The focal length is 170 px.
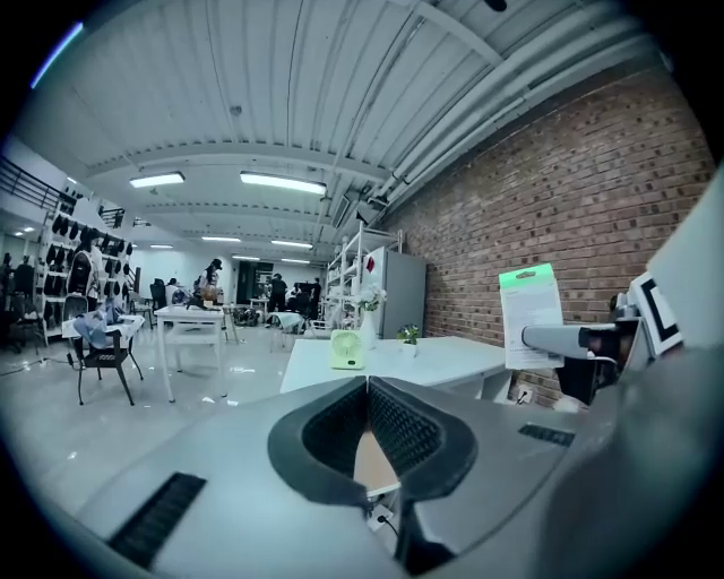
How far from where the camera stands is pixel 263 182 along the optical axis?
1895 mm

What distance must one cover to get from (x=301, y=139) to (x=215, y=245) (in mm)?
4087

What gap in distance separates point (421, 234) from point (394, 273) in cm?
72.1

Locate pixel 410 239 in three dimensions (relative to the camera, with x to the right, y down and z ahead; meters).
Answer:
(0.608, -0.679, 2.164)

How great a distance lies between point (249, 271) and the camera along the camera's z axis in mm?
4229

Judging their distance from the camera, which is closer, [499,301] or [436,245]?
[499,301]

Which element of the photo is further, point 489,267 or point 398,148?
point 398,148

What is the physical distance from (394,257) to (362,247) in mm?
719

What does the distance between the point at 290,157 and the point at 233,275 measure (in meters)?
3.806

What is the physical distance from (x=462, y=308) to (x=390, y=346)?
83.5cm

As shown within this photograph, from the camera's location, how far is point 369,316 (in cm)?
87.9

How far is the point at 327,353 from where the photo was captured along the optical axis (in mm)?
757

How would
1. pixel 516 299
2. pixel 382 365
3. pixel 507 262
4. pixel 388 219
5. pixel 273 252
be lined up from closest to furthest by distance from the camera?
pixel 516 299, pixel 382 365, pixel 507 262, pixel 388 219, pixel 273 252

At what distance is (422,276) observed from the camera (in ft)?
5.748

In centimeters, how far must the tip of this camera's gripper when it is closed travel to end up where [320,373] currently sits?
50.5

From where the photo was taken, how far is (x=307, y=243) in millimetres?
4234

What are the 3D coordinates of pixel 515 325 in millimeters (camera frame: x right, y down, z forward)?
(189, 44, 170)

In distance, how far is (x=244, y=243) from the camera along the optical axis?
407.1 centimetres

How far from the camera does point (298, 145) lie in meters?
1.702

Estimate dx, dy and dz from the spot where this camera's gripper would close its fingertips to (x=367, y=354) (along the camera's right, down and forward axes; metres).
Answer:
(0.007, 0.258, 0.687)

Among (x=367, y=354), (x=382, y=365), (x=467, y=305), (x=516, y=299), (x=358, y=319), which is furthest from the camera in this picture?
(x=358, y=319)

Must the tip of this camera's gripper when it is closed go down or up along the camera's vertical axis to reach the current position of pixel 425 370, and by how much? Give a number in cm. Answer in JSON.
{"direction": "down", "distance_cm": 26.4}

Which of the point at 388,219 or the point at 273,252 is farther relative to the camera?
the point at 273,252

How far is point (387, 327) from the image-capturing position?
1610 millimetres

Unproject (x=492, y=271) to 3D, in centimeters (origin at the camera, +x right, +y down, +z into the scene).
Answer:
(97.8, -14.1, 111.8)

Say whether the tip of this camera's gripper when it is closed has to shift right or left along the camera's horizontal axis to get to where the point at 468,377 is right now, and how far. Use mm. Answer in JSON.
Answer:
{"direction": "right", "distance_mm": 416}

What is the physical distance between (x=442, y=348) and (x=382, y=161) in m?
2.362
